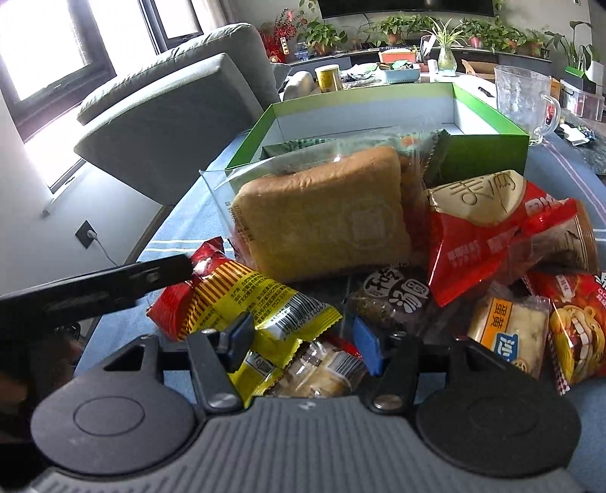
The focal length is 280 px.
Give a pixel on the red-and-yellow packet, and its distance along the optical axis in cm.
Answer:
[242, 300], 16.3 cm

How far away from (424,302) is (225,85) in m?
0.53

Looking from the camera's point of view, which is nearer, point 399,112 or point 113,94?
point 399,112

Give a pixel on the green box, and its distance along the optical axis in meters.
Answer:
(378, 114), 0.358 meters

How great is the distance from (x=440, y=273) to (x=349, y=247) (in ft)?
0.19

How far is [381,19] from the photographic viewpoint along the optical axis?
1705 mm

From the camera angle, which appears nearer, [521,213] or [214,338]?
[214,338]

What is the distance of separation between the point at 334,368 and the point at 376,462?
8.3cm

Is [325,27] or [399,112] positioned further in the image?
[325,27]

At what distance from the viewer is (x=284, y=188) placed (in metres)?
0.15

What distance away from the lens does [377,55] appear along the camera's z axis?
6.022ft

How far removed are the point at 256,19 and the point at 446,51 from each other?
179.5 cm

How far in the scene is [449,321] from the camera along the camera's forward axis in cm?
14.1

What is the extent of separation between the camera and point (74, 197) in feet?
2.64

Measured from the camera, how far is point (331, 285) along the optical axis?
0.20 meters

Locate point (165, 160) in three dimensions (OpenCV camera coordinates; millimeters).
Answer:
(-386, -253, 679)

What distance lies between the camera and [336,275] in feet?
0.62

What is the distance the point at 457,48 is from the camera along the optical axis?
1.58 metres

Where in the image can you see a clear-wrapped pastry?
(318, 370)

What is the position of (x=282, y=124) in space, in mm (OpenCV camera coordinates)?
(-34, -187, 384)
